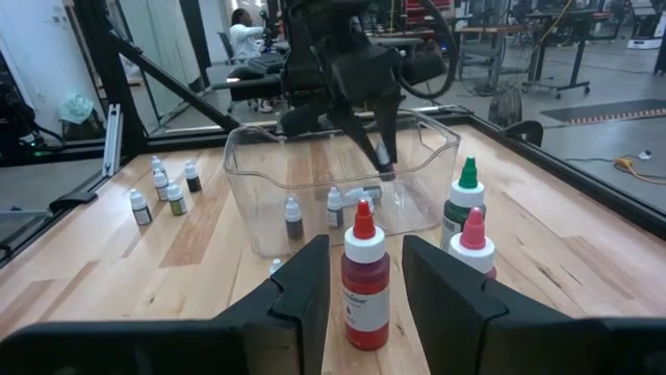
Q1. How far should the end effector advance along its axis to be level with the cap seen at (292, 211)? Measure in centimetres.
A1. 19.8 cm along the approach axis.

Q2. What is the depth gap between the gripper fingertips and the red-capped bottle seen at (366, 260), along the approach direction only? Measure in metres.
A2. I'd say 0.094 m.

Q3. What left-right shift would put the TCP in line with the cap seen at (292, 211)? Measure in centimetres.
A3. Approximately 5.0 cm left.

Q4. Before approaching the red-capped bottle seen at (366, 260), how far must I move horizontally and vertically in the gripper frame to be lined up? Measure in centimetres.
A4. The in-plane displacement from the gripper axis to the red-capped bottle seen at (366, 260) amounts to 1.1 cm right and 6.6 cm down.

